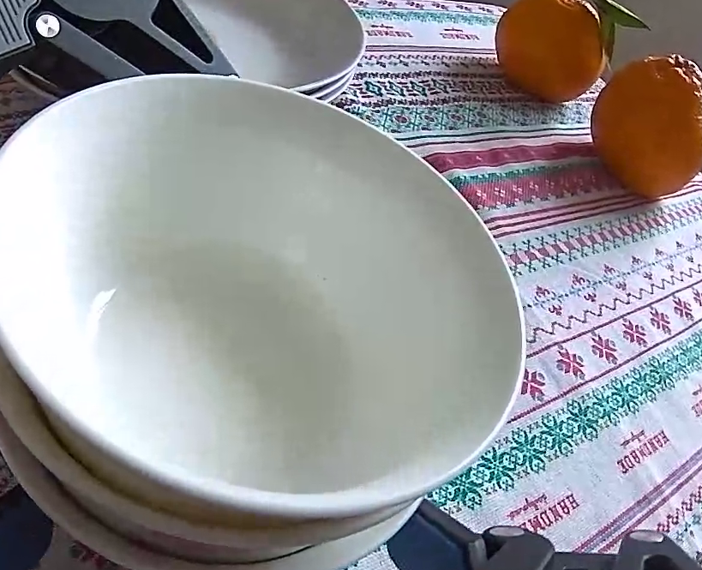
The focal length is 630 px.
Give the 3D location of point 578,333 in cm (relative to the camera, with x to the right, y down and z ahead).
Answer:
(10.5, 2.0, 28.1)

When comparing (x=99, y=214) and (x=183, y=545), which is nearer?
(x=183, y=545)

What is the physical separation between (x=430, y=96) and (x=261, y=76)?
0.371 ft

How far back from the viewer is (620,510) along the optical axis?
0.731ft

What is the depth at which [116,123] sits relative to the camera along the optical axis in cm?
12.7

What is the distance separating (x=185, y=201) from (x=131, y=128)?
0.022 m

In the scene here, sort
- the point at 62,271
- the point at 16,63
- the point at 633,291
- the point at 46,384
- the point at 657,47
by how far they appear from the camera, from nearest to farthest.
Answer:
the point at 46,384
the point at 62,271
the point at 16,63
the point at 633,291
the point at 657,47

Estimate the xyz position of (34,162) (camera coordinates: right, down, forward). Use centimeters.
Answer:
(-5.8, -2.4, 10.8)

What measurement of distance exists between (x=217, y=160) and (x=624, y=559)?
118 mm

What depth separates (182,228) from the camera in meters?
0.144

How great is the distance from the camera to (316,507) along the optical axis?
0.267 ft

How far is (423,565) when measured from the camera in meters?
0.112

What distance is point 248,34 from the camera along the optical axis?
34.4 cm

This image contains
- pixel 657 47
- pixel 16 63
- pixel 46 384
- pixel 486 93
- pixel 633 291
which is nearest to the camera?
pixel 46 384

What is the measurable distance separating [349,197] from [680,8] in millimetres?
1014

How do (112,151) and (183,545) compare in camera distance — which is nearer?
(183,545)

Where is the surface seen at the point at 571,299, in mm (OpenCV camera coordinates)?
(107, 5, 295)

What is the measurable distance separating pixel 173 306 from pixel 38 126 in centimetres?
5.1

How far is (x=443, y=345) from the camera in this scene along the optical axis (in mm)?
131

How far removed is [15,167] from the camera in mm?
102

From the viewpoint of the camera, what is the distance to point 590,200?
36.3 centimetres

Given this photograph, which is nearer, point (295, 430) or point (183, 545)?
point (183, 545)
